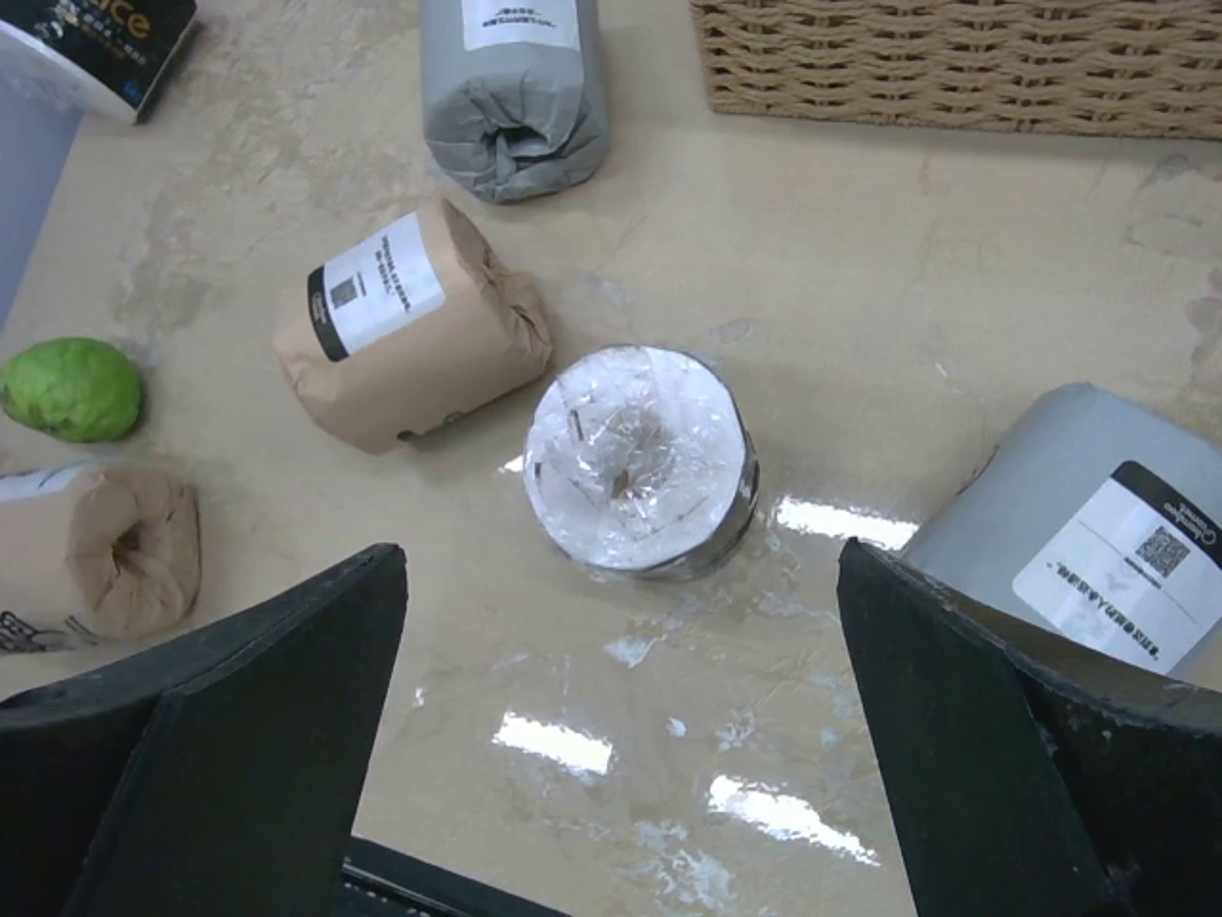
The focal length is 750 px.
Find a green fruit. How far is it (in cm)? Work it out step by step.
Location: (69, 390)
Edges: (70, 339), (70, 440)
Apparent span = 440 - 339 = 101 px
Real span ≈ 6.6 cm
Distance from the camera = focal length × real span / apparent span = 750 × 6.6 / 101 = 49.0 cm
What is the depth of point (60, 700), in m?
0.074
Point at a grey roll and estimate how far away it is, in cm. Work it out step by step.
Location: (510, 71)
Edges: (422, 101), (606, 101)
Apparent span = 606 - 422 = 184 px
Real span ≈ 10.1 cm
Distance from the camera = focal length × real span / apparent span = 750 × 10.1 / 184 = 41.2 cm
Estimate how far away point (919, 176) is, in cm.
42.6
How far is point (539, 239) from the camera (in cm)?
47.8
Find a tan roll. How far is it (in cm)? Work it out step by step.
Location: (413, 329)
Edges: (292, 387), (513, 273)
Apparent span = √((513 - 292)² + (387 - 273)²) = 249 px
Real span ≈ 13.5 cm
Distance from the camera = focal length × real span / apparent span = 750 × 13.5 / 249 = 40.7 cm
